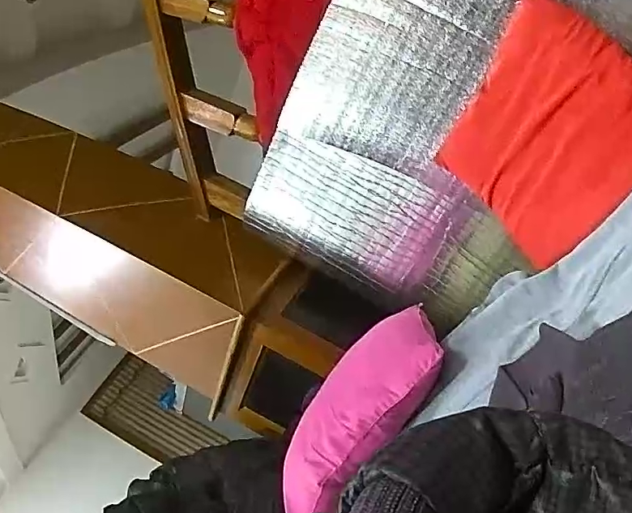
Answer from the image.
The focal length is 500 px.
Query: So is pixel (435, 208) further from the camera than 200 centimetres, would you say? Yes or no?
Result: No
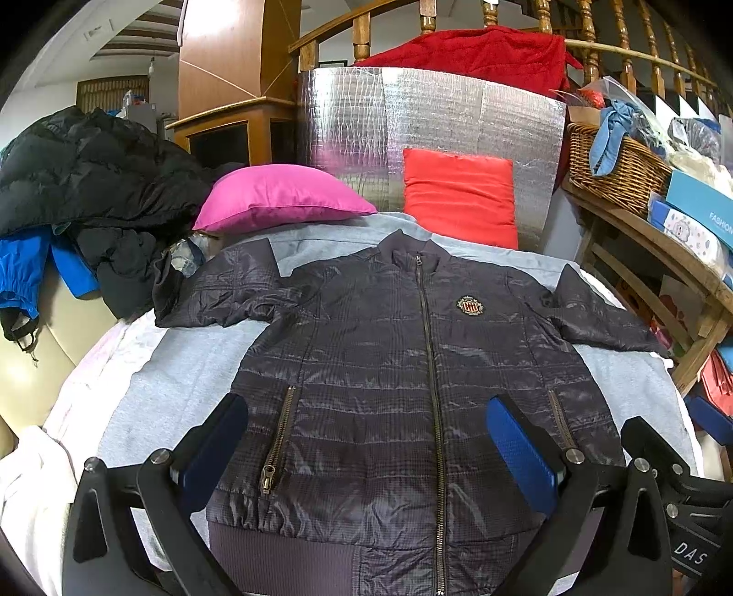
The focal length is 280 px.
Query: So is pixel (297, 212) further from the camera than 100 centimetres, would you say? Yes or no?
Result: No
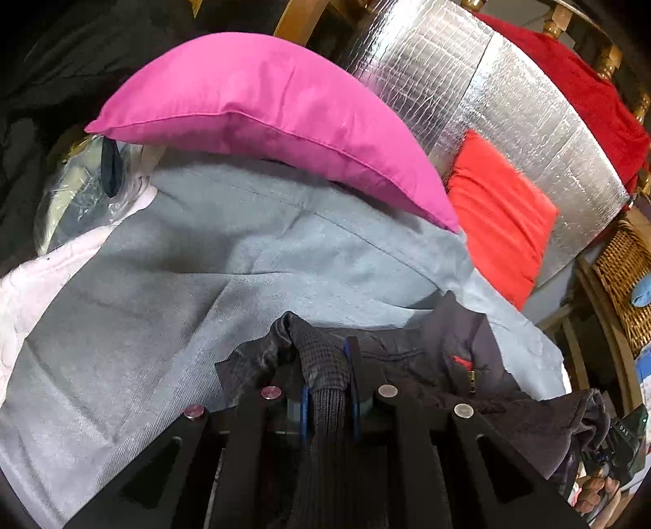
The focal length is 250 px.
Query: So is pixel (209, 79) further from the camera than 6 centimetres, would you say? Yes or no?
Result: Yes
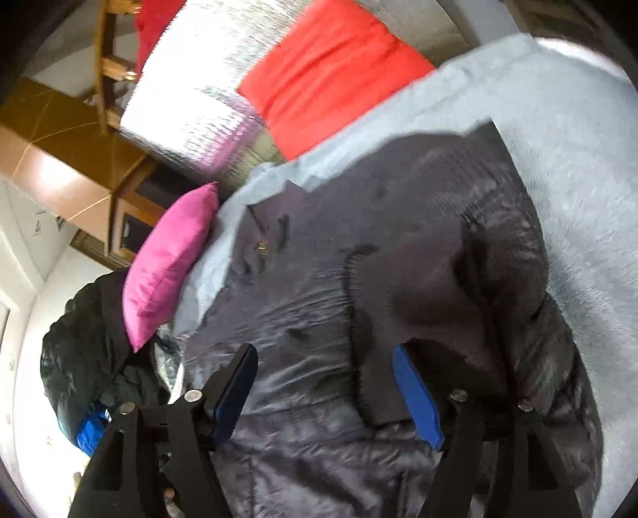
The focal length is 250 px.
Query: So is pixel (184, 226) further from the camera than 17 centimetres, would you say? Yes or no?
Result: Yes
